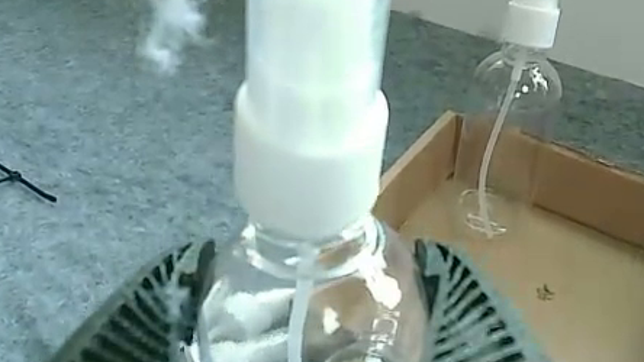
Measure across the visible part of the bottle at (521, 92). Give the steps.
Real size ≈ 4.0 cm
Edges: (472, 79), (559, 102)
Apparent size = √((559 − 472)² + (102 − 79)²) = 90 px
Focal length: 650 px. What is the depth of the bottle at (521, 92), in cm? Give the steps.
Depth = focal length × real size ÷ apparent size = 650 × 4.0 ÷ 90 = 28.9 cm
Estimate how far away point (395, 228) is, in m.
0.333
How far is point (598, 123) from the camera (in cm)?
42.3
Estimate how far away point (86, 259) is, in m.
0.314
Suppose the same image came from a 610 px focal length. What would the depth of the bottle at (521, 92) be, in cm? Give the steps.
Depth = focal length × real size ÷ apparent size = 610 × 4.0 ÷ 90 = 27.1 cm
